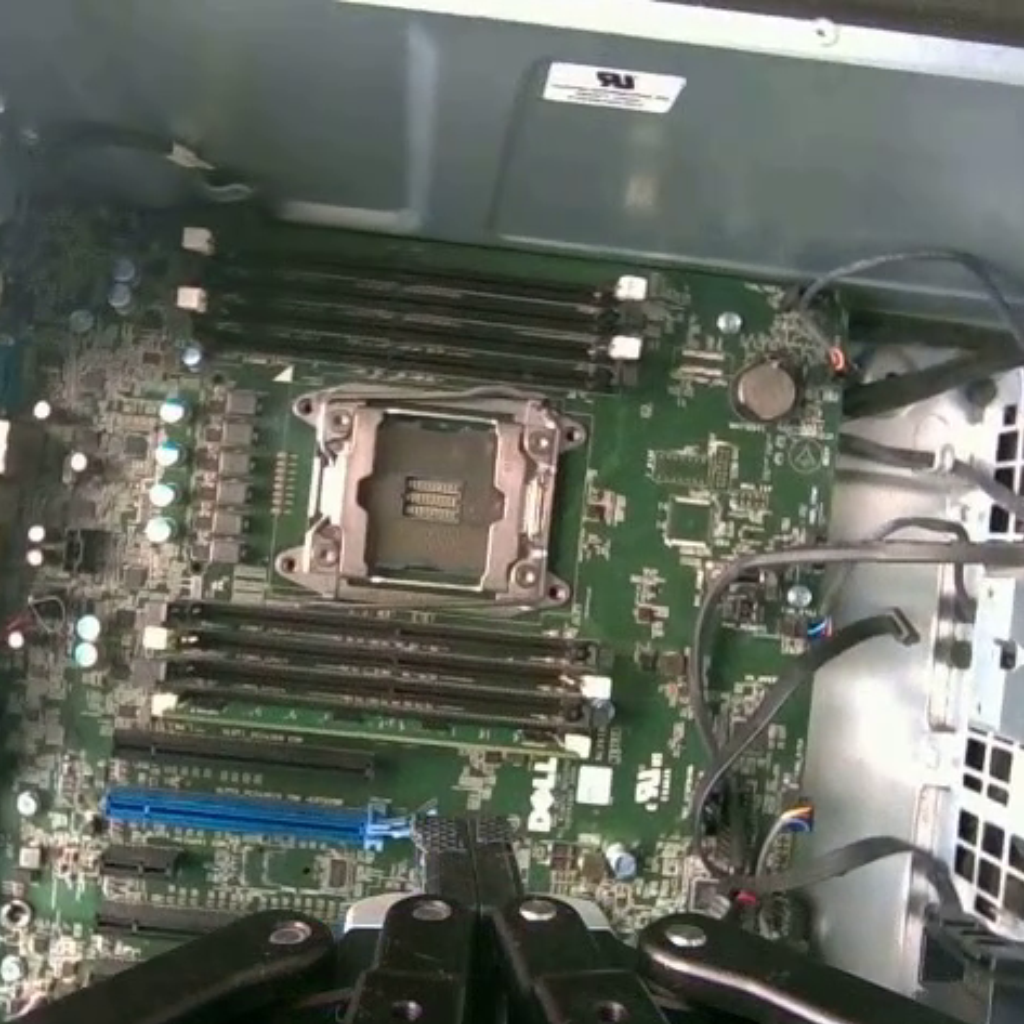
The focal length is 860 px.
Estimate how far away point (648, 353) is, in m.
0.306
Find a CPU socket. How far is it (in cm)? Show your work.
Pixel: (434, 486)
Edges: (313, 486), (550, 509)
Span in the image = sqrt((550 - 313)**2 + (509 - 486)**2) = 238 px
Real span ~ 8.3 cm
Distance = focal length * real span / span in the image = 860 * 8.3 / 238 = 30.0 cm
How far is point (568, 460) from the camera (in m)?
0.305
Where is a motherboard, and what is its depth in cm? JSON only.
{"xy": [386, 507], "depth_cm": 30.0}
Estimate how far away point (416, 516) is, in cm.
30.1
